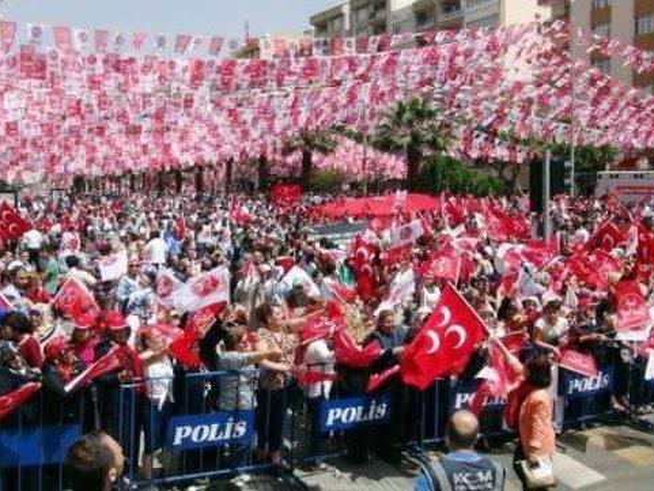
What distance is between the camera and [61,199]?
44511 millimetres

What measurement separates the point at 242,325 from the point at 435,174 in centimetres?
4379

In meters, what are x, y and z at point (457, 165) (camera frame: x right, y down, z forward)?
(8.00, -4.91, 52.61)

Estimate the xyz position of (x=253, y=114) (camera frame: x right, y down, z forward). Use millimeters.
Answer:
(-2468, -4391, 29049)

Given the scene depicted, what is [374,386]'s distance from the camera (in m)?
8.19

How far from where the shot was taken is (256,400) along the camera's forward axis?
7.92 metres

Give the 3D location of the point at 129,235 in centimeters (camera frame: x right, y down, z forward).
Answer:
(-432, -21, 1898)

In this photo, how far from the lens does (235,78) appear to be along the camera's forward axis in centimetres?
2135

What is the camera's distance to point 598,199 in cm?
3479

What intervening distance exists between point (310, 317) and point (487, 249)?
29.7 feet

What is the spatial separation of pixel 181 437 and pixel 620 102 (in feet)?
76.4

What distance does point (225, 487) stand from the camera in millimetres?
7777

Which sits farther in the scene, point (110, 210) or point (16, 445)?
point (110, 210)

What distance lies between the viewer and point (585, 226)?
24.1 meters

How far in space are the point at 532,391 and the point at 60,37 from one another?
12401mm

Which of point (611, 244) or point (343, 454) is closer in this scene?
point (343, 454)

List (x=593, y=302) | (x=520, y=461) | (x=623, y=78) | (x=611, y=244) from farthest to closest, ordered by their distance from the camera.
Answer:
(x=623, y=78) → (x=611, y=244) → (x=593, y=302) → (x=520, y=461)

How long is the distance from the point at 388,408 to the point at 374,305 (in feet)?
11.9

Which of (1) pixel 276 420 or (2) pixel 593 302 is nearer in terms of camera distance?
(1) pixel 276 420

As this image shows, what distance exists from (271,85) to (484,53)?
5993 mm

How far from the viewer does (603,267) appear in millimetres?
12947

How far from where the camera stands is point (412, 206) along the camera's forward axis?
74.8ft

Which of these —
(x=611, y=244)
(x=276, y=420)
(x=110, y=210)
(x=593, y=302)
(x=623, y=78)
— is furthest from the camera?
(x=623, y=78)
